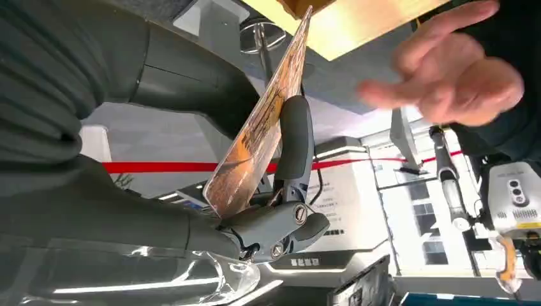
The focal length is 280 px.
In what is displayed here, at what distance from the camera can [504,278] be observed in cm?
139.7

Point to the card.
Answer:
(261,127)

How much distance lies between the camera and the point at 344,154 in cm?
525.6
